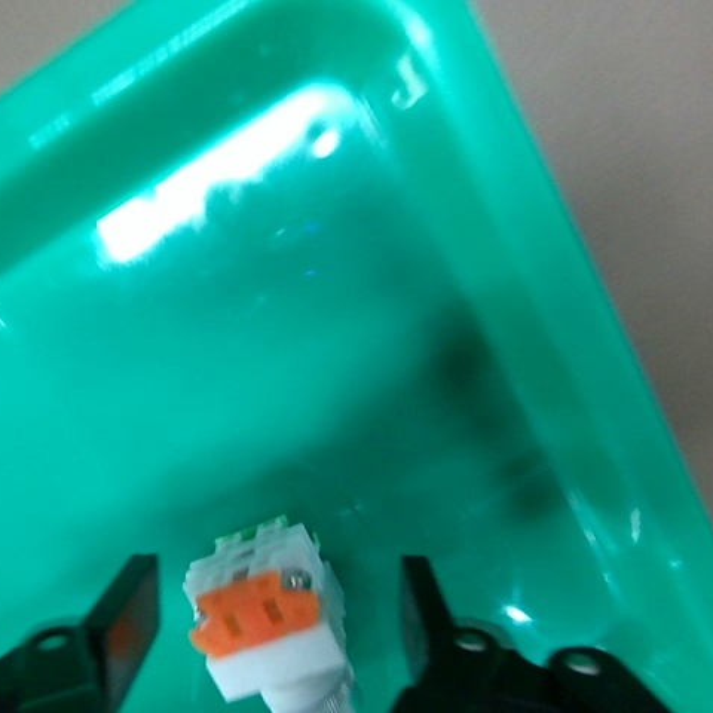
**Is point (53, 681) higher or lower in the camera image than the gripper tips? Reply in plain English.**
Point (53, 681) is lower in the camera image.

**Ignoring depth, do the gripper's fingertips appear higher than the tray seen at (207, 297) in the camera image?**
No.

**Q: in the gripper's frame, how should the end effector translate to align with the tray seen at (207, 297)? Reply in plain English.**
2.0 cm to the left and 8.0 cm up, roughly.

